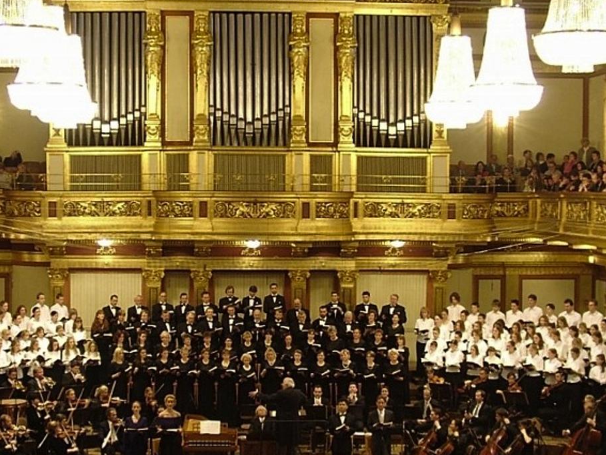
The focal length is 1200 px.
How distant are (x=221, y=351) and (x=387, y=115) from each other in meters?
5.99

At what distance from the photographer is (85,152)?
20140 millimetres

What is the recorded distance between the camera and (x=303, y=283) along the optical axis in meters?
20.8

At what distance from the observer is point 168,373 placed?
16.3m

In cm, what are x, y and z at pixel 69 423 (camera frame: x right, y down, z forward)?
(-292, 245, 1489)

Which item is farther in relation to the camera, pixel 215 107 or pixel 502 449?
pixel 215 107

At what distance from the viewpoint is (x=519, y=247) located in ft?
70.5

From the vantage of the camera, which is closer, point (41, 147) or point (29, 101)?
point (29, 101)

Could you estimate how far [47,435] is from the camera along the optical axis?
14.3 m

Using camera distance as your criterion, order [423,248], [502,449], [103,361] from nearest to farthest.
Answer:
[502,449] < [103,361] < [423,248]

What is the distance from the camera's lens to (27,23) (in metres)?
7.86

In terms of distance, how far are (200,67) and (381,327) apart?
18.2ft

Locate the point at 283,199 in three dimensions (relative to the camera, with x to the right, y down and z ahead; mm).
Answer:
(-319, -456, 19764)

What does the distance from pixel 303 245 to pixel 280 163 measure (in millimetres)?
1477

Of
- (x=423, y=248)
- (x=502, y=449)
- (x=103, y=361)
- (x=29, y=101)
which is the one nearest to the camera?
(x=29, y=101)

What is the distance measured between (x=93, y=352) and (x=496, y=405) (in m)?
5.77

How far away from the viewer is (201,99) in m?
20.2

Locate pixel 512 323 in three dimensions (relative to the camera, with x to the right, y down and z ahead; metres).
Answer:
(3.28, 1.50, 18.95)

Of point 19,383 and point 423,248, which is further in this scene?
point 423,248

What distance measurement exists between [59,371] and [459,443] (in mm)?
5818

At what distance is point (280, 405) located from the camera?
15.0 metres

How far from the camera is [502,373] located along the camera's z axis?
17357 mm

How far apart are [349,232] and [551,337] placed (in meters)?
4.11
